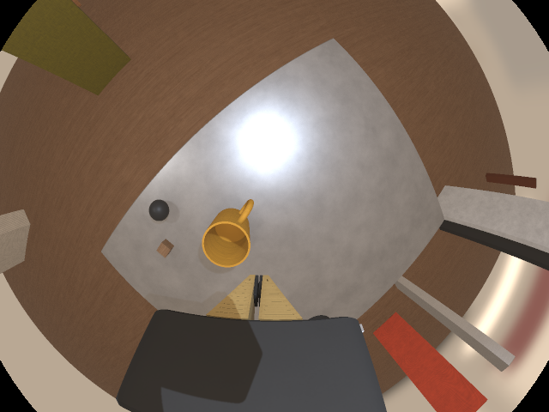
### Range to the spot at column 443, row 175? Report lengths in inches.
It's 57.1 inches away.

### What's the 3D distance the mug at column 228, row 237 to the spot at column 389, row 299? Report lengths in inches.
Roughly 75.9 inches.

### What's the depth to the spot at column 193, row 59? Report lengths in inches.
Maybe 40.0 inches.

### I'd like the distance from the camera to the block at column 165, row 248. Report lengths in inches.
Roughly 13.8 inches from the viewpoint.

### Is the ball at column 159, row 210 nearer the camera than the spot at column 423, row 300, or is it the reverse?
The ball at column 159, row 210 is the nearer one.

